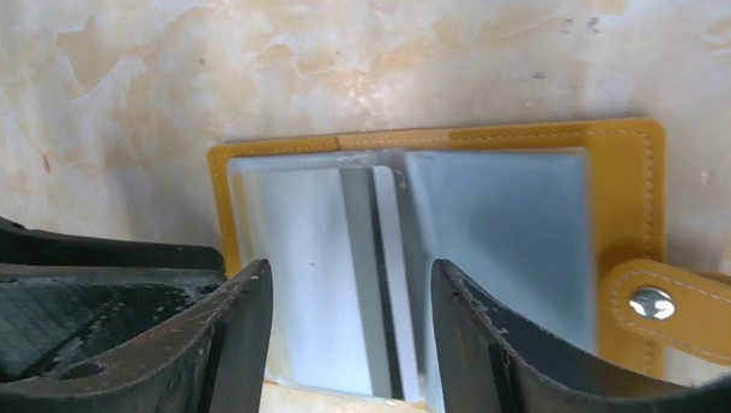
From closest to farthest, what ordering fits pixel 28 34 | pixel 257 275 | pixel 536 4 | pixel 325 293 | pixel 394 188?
pixel 257 275
pixel 536 4
pixel 394 188
pixel 325 293
pixel 28 34

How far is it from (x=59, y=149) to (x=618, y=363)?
26.4 cm

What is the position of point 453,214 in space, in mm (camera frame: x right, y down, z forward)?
(28, 3, 166)

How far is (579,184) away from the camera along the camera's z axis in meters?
0.15

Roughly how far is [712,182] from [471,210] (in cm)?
6.5

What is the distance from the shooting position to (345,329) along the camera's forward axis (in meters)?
0.19

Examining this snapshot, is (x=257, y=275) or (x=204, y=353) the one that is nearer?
(x=204, y=353)

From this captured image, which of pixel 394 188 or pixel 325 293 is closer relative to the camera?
pixel 394 188

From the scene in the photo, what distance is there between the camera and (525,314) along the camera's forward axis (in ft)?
0.53

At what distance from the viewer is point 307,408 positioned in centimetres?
22.5

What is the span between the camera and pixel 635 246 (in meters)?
0.15

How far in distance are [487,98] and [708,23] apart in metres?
0.06

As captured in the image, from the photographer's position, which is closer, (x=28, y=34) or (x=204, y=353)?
(x=204, y=353)

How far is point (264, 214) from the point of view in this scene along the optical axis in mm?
198

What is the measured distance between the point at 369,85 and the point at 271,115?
4.3 centimetres

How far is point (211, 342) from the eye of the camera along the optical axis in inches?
3.50

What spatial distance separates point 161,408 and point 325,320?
0.13 meters

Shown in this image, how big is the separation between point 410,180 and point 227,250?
0.09 meters

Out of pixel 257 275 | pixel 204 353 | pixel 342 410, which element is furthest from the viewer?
pixel 342 410

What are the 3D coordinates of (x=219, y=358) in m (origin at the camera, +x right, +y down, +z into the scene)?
(-0.026, 0.027, 0.091)

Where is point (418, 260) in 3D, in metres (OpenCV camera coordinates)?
(0.018, 0.018, 0.175)

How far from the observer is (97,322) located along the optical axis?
0.546 ft

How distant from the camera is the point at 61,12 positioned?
23.4 centimetres
